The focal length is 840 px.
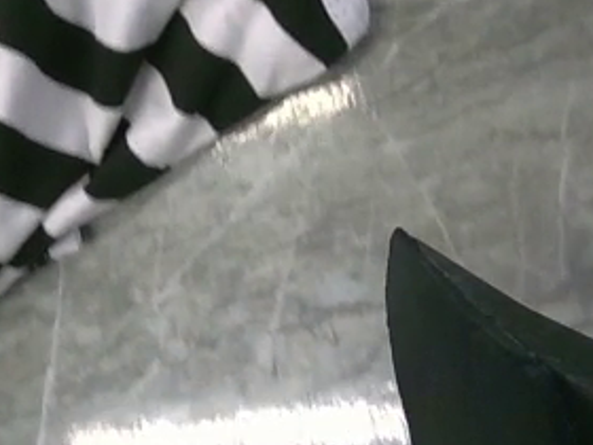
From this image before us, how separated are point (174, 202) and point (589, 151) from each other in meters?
0.12

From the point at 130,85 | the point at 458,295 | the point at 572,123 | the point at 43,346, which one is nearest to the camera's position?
the point at 458,295

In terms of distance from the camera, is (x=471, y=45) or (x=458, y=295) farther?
(x=471, y=45)

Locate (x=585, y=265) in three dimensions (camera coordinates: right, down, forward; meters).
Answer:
(0.072, 0.011, 0.222)

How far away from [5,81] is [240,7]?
0.232 ft

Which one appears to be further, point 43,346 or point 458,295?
point 43,346

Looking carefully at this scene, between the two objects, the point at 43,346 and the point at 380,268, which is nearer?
the point at 380,268

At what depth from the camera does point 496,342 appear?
0.10 meters

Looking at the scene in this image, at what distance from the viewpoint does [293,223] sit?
0.800 feet

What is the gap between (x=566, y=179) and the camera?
0.22 metres

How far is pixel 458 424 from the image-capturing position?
0.11 m

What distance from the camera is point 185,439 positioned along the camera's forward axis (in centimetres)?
26.1

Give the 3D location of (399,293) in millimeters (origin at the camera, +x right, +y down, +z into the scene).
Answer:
(17, 12, 144)

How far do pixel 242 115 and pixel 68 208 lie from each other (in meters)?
0.06

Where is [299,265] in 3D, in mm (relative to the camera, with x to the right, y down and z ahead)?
(0, 12, 245)

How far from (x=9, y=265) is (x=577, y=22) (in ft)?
0.58

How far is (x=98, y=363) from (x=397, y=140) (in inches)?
4.70

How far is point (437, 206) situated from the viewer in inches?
9.11

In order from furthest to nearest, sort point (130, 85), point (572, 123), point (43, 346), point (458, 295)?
point (43, 346) → point (130, 85) → point (572, 123) → point (458, 295)

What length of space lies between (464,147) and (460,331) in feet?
0.41

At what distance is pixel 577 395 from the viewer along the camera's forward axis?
84 mm

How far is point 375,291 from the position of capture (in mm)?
238

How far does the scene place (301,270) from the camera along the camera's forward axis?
244 mm
